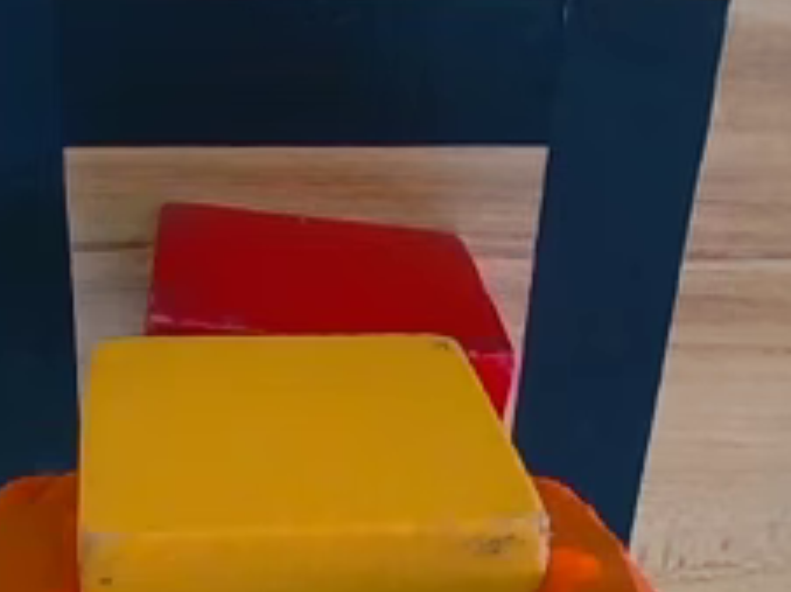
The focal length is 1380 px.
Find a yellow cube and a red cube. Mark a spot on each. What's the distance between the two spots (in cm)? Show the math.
Yellow cube: at (302, 579), depth ≈ 11.8 cm
Red cube: at (327, 299), depth ≈ 16.3 cm
Difference across the image ≈ 2.9 cm
Depth difference = 16.3 − 11.8 = 4.5 cm
Total distance = √(difference across the image² + depth difference²) = √(2.9² + 4.5²) = 5.4 cm
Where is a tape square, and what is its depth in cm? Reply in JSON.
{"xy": [302, 71], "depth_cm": 17.1}
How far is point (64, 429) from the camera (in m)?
0.196
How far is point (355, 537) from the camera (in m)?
0.117
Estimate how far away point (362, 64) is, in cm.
17.1
